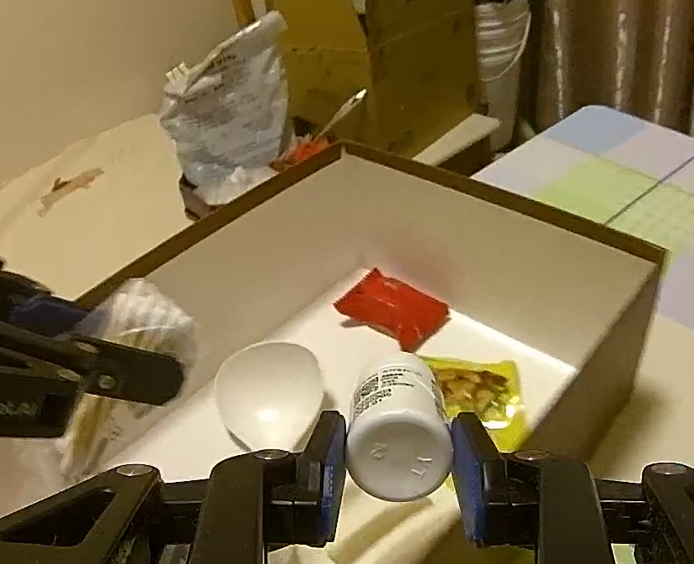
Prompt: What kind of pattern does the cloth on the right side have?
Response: pastel colored squares

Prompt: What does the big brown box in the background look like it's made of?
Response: cardboard

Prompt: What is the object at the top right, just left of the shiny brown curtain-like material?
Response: a white bucket

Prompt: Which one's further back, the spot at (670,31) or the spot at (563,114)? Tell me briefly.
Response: Probably the spot at (563,114).

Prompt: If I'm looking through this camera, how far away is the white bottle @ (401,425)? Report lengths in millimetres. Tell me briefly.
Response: Its depth is about 113 millimetres.

